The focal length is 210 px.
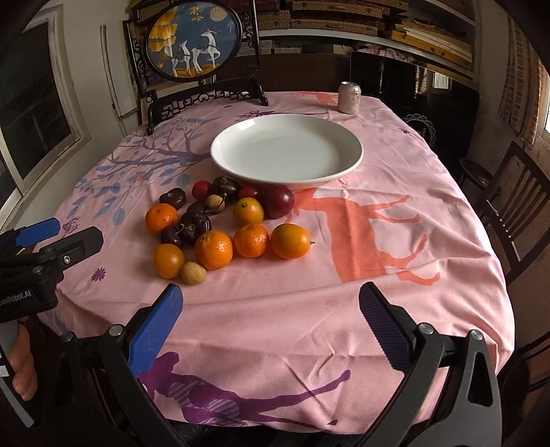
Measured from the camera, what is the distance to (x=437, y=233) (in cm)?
21.3

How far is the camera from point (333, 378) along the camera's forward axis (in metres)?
0.13

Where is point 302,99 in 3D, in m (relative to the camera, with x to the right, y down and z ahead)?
(0.102, -0.418, 0.615)

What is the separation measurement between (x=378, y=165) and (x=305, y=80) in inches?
41.82

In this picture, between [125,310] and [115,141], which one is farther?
[115,141]

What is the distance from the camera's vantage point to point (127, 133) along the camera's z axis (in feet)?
4.06

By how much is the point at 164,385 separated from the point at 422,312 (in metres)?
0.25

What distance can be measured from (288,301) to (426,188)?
0.947ft

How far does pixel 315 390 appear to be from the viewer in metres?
0.12

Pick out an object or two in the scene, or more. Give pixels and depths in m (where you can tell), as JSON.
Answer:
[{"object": "dark stand", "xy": [194, 41]}, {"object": "empty white plate", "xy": [287, 151], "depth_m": 0.358}]

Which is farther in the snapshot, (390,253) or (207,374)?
(390,253)

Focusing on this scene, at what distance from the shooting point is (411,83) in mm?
1704

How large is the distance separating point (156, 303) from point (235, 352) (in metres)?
0.10

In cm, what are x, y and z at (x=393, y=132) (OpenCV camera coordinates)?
(29.0, -22.1, 41.4)

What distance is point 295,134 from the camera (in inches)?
15.76

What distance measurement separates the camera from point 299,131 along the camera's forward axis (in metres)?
0.41

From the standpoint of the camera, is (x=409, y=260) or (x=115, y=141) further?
(x=115, y=141)

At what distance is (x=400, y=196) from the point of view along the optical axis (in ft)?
0.89
